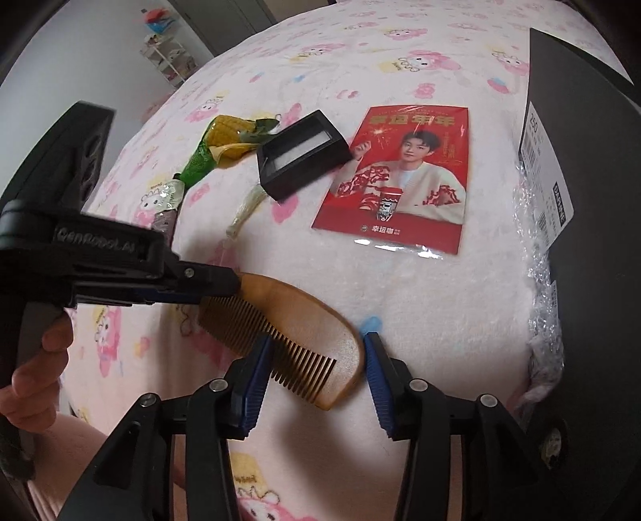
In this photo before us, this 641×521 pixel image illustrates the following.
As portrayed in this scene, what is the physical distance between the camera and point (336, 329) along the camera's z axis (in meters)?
0.11

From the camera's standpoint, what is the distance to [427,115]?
0.15 meters

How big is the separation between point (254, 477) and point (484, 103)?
32.8cm

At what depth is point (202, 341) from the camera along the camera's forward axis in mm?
154

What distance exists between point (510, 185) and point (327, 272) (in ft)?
0.42

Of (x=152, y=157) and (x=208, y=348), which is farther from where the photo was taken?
(x=152, y=157)

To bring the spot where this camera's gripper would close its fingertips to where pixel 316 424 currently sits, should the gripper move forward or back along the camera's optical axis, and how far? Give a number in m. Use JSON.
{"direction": "back", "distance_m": 0.021}

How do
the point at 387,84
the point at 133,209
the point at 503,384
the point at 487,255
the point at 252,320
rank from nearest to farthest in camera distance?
the point at 503,384 → the point at 487,255 → the point at 252,320 → the point at 387,84 → the point at 133,209

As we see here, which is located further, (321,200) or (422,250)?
(321,200)

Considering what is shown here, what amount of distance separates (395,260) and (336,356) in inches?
2.19

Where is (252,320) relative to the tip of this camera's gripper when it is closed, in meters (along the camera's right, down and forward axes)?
(-0.038, -0.010, 0.007)

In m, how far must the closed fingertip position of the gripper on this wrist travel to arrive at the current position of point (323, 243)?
0.06

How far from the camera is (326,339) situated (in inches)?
4.49

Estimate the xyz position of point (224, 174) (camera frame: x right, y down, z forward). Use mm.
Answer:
(-95, -103, 227)

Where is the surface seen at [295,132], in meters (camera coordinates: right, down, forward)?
(-0.019, -0.122, 0.189)

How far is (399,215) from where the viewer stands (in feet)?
0.42

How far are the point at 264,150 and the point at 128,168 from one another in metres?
0.47

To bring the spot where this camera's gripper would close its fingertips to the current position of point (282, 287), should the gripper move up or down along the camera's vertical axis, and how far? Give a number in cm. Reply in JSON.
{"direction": "up", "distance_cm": 2.9}

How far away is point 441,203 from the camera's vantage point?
0.12 meters

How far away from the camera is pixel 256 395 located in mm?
80

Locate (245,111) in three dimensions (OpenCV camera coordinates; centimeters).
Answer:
(-9.8, -22.1, 27.4)

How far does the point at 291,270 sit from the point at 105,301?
0.14 meters

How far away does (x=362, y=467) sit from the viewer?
0.299ft

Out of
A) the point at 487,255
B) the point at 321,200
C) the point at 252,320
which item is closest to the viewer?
the point at 487,255

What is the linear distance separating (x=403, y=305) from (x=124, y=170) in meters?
0.65

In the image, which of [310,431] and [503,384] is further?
[310,431]

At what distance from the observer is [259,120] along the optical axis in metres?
0.25
